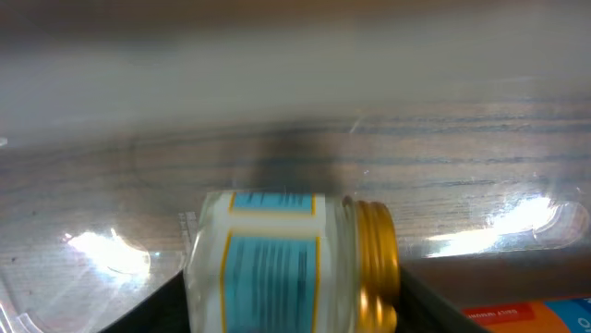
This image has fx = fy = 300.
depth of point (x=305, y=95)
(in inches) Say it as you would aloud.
Four inches

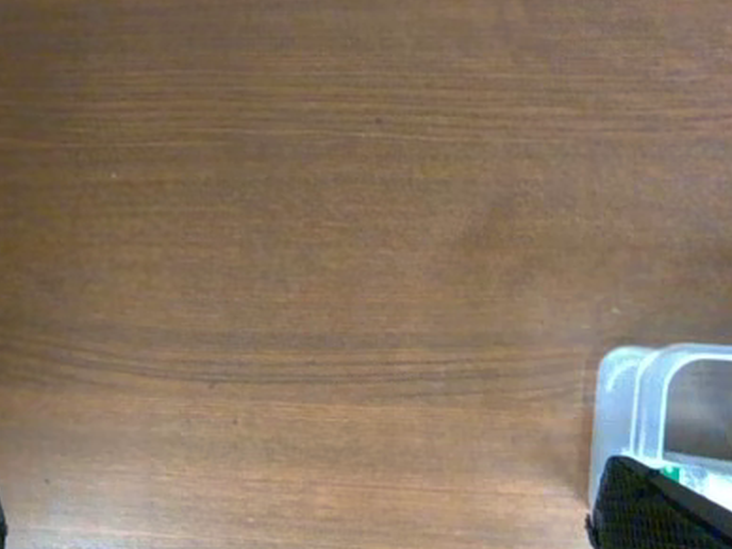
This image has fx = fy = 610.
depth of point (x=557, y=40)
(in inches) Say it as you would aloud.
Sixteen inches

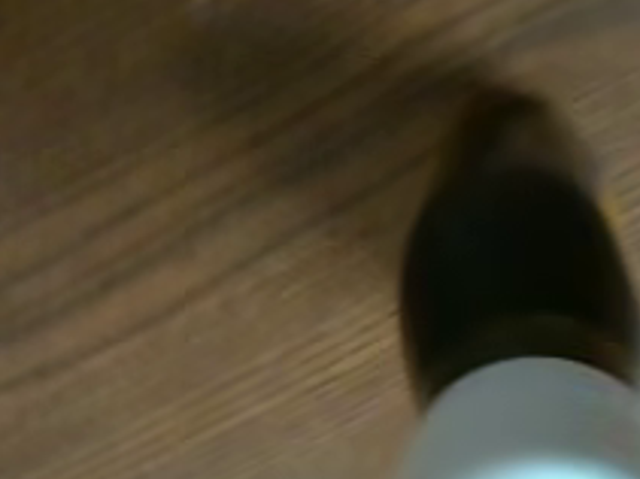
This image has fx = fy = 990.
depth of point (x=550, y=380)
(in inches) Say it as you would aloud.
Four inches

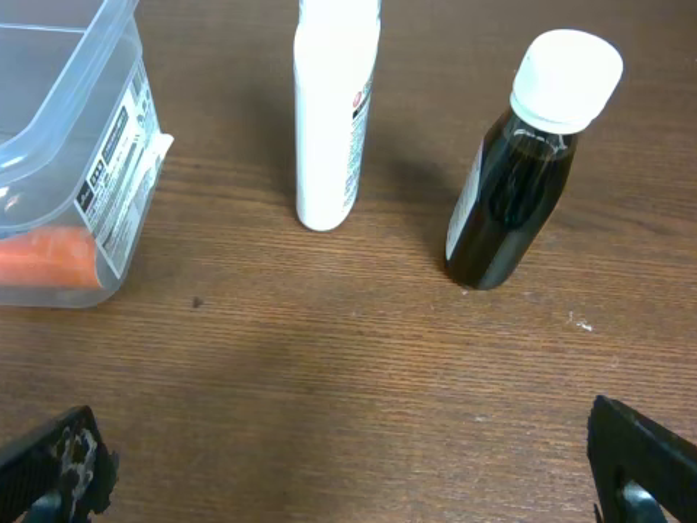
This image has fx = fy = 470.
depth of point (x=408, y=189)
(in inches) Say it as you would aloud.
Eleven inches

